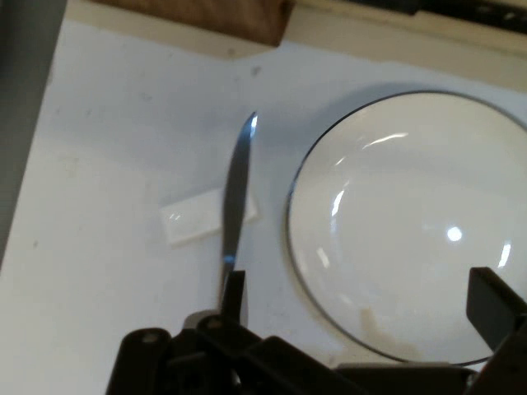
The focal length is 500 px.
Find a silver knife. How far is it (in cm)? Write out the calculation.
Location: (235, 195)
Edge pixels: (223, 207), (244, 209)
Apparent size = sqrt((244 - 223)**2 + (209 - 207)**2) = 21 px
Actual size ~ 1.6 cm
Depth = focal length * actual size / apparent size = 500 * 1.6 / 21 = 38.1 cm
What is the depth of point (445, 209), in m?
0.352
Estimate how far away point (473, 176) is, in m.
0.351
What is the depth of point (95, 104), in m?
0.423
